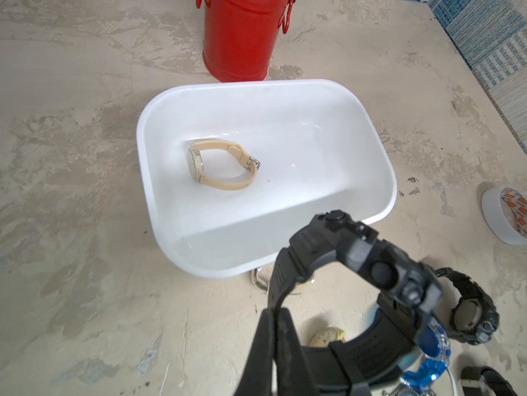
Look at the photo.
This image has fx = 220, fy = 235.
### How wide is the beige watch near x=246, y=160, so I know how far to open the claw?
75 mm.

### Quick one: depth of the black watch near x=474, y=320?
241 mm.

